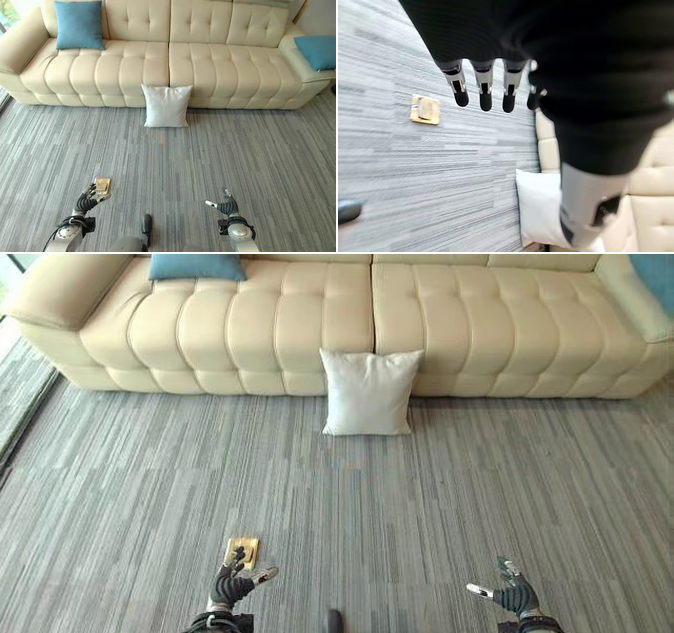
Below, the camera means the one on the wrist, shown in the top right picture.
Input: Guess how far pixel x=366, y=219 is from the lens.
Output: 49.1 cm
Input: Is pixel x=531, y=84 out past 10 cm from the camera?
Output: no
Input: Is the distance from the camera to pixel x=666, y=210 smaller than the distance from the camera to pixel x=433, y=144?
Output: no
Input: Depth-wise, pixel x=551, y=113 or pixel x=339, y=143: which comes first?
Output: pixel x=551, y=113
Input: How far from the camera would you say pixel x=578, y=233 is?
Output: 9.8 cm
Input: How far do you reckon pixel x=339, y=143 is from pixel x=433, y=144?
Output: 26.4 cm
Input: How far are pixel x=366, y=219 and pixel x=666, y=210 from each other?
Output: 164.4 cm
